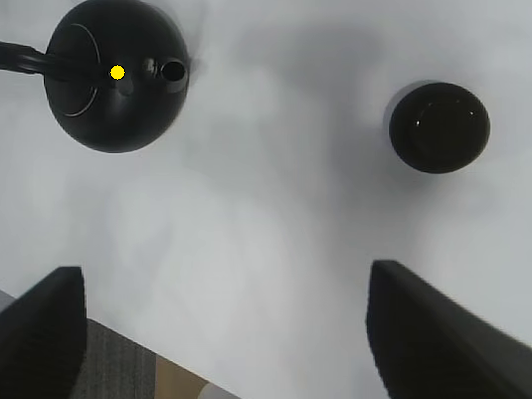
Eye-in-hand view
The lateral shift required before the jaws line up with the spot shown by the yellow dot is two inches to the left.
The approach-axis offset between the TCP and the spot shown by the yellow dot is twelve inches.
